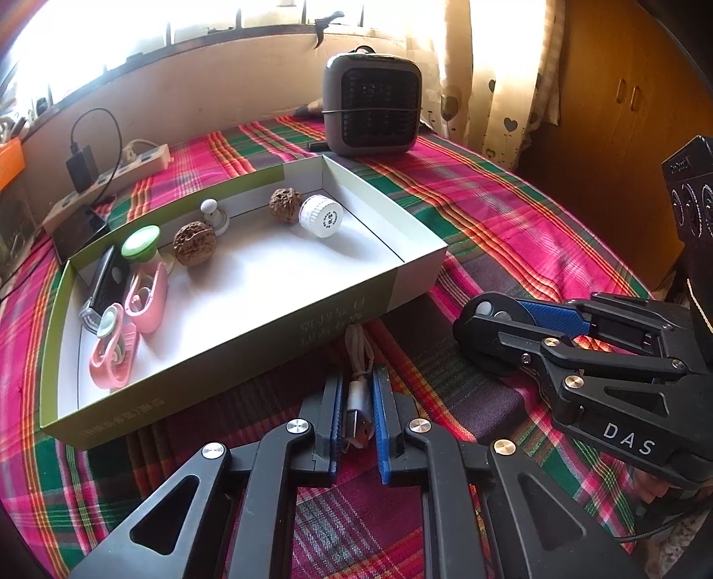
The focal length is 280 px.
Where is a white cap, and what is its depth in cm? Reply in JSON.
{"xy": [320, 214], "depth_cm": 17.3}
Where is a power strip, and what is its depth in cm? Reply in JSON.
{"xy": [152, 161], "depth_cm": 27.5}
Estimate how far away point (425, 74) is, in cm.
39.9
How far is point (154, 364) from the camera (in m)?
0.120
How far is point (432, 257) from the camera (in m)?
0.141
